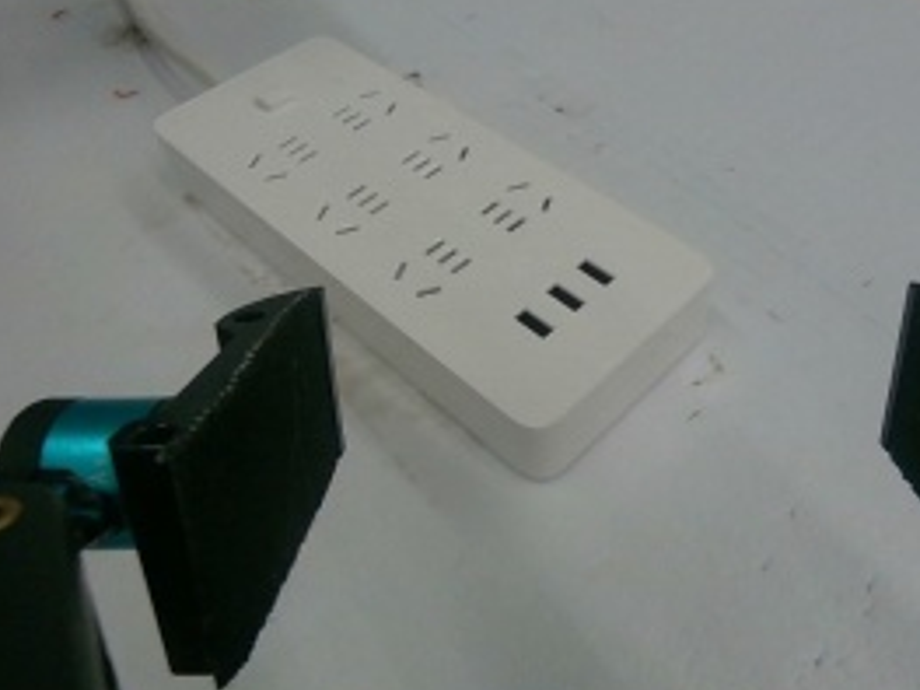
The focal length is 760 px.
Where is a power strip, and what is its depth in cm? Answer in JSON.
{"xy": [505, 281], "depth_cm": 24.1}
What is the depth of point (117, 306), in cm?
28.1
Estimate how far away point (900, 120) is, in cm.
33.1
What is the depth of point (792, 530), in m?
0.219
